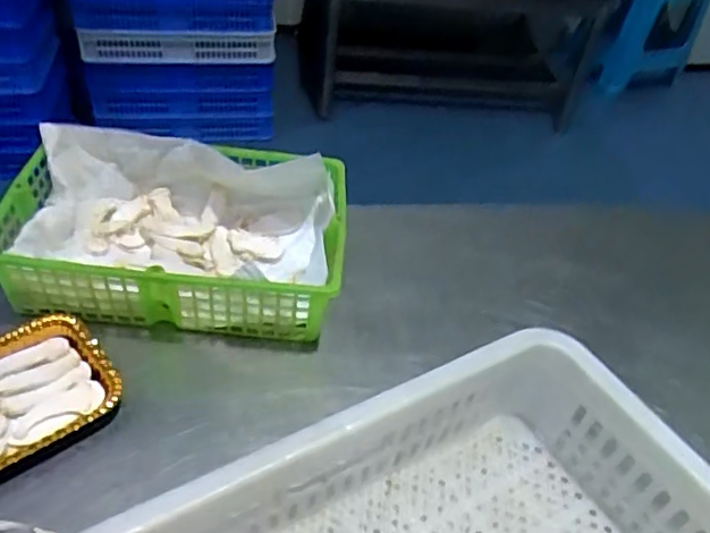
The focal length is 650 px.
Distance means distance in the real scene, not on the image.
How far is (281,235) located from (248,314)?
0.459ft

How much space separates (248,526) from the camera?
17.77 inches

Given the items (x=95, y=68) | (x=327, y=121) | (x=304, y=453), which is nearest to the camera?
(x=304, y=453)

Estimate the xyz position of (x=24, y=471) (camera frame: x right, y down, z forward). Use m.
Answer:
(-0.251, 0.155, 0.485)

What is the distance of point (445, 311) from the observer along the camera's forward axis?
663 millimetres

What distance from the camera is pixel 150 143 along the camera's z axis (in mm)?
660

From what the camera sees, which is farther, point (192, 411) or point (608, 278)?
point (608, 278)

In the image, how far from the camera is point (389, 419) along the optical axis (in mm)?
462

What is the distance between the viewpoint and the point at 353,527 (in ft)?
1.617

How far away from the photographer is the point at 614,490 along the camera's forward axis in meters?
0.521

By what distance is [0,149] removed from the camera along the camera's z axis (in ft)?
5.540

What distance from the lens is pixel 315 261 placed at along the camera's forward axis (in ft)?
2.141

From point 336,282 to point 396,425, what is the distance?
0.449 ft

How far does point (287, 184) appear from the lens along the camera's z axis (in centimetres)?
67.9

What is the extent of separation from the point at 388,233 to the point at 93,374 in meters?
0.374

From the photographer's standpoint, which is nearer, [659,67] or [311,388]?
[311,388]

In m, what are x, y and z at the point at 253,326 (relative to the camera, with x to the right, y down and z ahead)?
(-0.095, 0.055, 0.599)

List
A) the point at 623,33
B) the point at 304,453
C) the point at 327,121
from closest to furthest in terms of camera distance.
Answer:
the point at 304,453 < the point at 327,121 < the point at 623,33

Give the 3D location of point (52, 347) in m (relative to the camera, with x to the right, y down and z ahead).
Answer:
(-0.265, 0.071, 0.557)

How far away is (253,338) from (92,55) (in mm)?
1427

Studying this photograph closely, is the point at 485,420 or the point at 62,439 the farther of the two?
the point at 485,420

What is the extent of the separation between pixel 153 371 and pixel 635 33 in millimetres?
2438

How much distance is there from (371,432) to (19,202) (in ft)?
1.308
